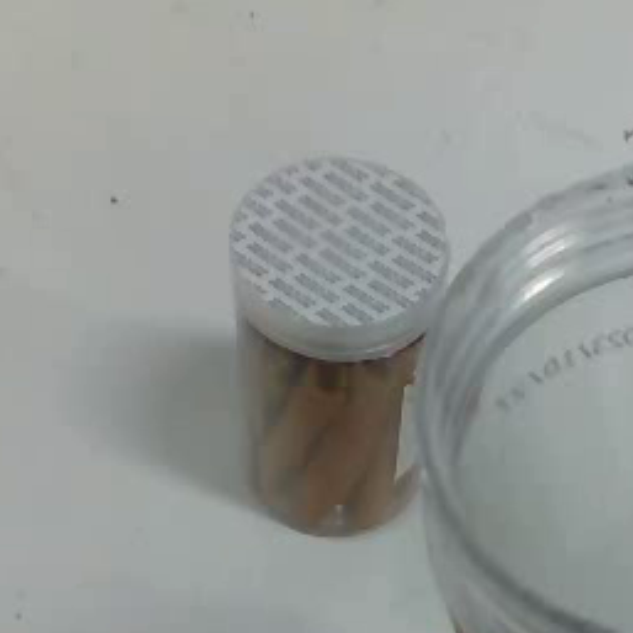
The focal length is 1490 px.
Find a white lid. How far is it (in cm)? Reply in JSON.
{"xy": [336, 237], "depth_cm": 42.9}
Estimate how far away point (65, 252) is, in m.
0.56
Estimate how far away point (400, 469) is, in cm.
49.4
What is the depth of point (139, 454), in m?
0.53
